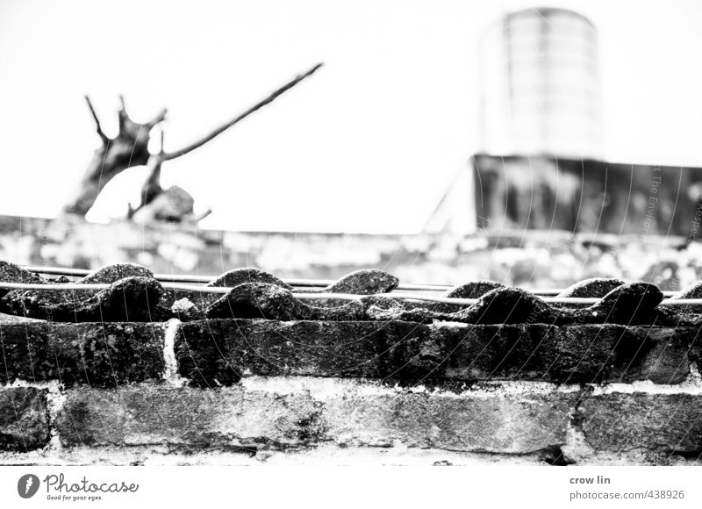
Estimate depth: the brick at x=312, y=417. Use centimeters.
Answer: Its depth is about 46.5 centimeters.
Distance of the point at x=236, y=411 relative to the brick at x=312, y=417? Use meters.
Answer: Roughly 0.033 meters.
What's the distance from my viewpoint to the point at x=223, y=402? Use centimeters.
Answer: Looks like 46.2 centimeters.
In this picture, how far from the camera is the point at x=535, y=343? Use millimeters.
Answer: 474 millimeters or so.
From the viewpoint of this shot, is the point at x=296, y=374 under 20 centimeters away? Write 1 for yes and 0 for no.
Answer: 0
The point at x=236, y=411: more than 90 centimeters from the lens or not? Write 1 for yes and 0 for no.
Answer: 0
